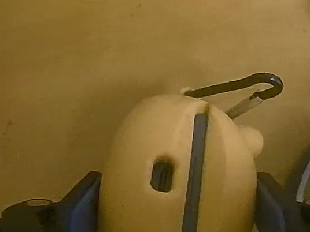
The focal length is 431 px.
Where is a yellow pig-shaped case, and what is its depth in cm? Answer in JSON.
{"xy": [183, 190], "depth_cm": 11.6}
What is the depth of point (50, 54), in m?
0.198
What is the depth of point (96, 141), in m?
0.181
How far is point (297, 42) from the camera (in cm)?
19.7
